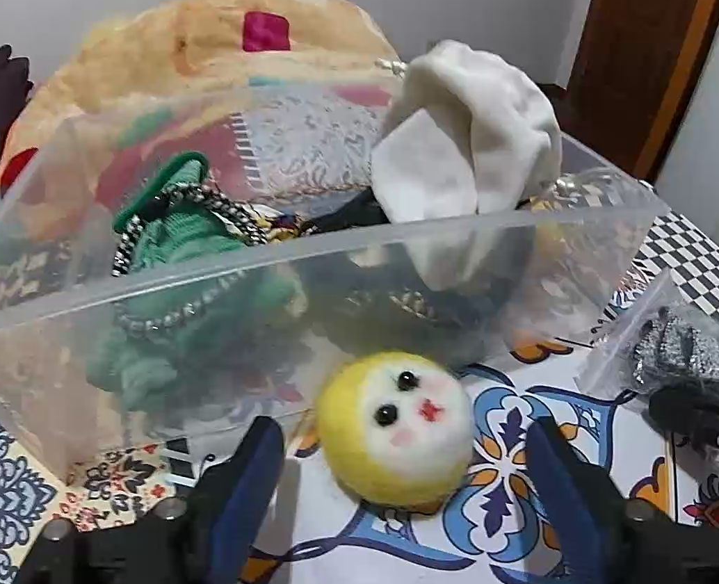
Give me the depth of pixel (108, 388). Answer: 105 millimeters
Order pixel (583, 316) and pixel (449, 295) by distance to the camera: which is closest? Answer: Pixel (449, 295)
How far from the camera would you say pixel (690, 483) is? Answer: 122 millimeters
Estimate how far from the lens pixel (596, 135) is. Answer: 1777 millimeters
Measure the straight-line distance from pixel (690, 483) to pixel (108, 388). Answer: 212 millimeters
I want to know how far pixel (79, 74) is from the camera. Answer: 544 millimeters
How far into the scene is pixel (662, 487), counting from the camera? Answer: 122 millimeters
